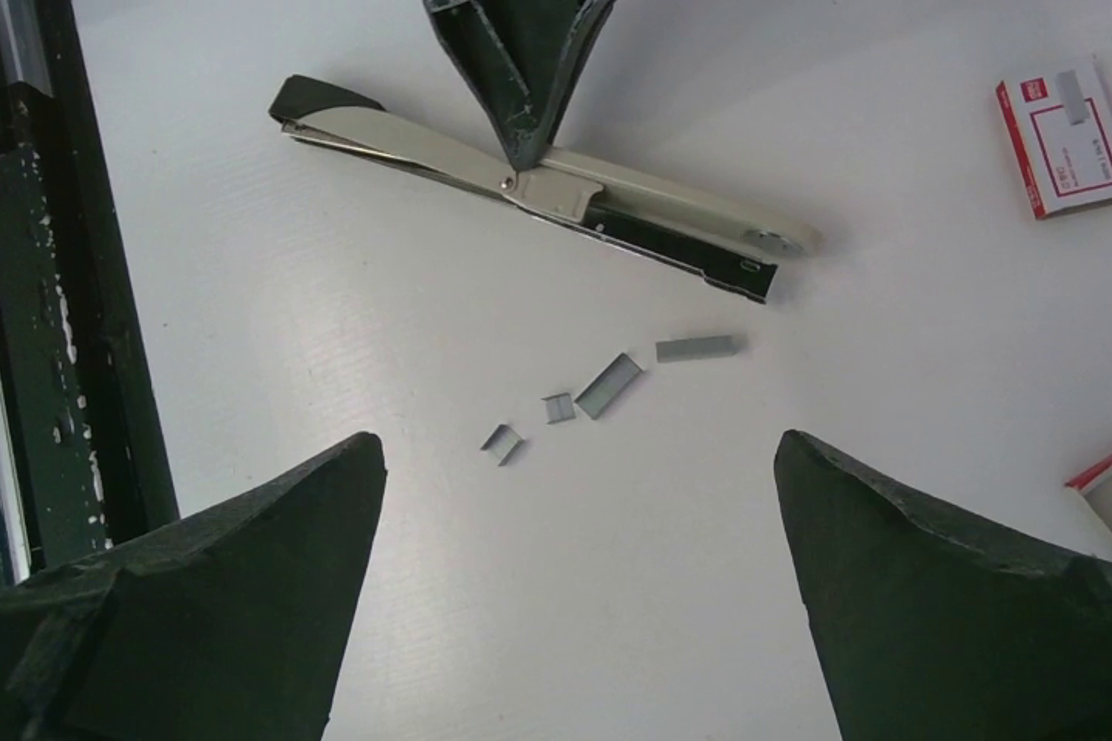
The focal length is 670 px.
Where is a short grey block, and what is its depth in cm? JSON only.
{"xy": [697, 348], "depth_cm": 31.8}
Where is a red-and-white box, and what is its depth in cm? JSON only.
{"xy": [1064, 131], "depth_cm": 29.7}
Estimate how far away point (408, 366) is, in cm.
33.9
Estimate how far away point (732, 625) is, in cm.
30.0
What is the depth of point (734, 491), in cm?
30.8
